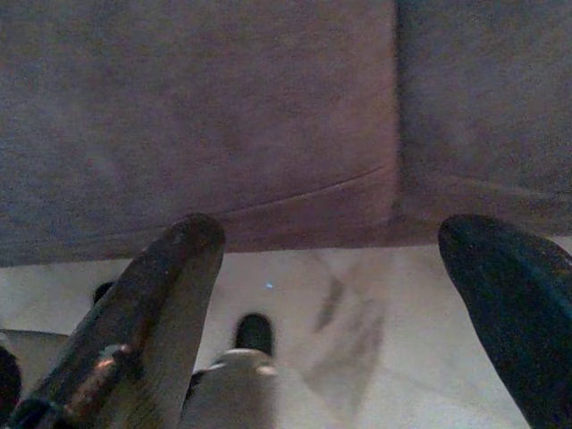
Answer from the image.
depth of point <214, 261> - 94 millimetres
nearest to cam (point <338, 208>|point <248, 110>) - point <248, 110>
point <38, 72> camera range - 216 millimetres
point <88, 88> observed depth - 219 millimetres
